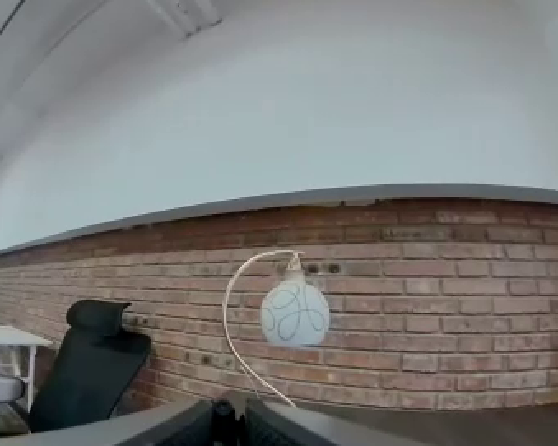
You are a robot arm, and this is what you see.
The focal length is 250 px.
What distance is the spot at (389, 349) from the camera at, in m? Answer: Somewhere near 0.693 meters.
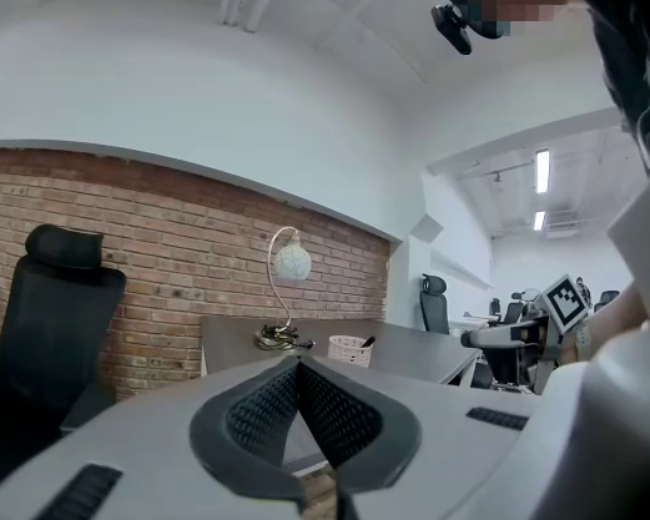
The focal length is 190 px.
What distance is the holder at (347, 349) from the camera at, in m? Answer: Somewhere near 0.332 meters.
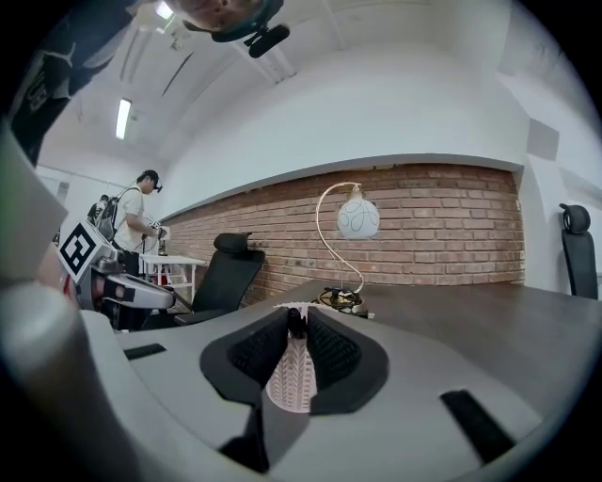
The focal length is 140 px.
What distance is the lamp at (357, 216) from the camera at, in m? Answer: Somewhere near 0.386 meters.
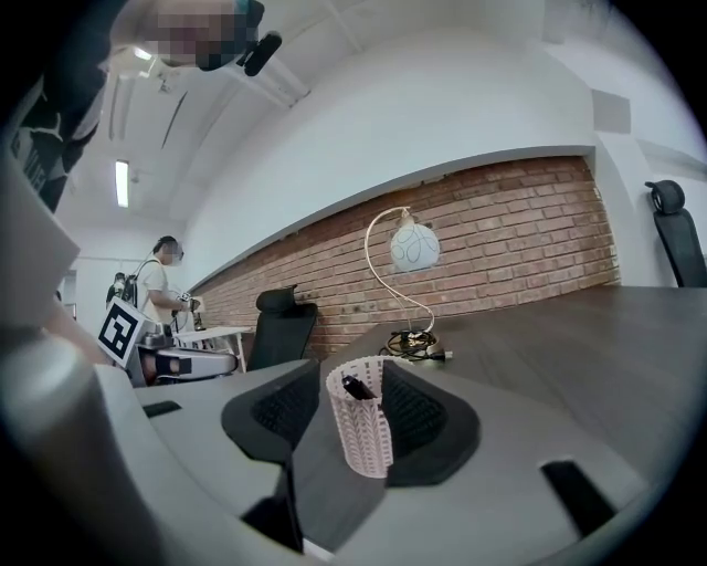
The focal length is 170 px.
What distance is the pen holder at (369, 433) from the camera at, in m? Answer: Somewhere near 0.111 meters.
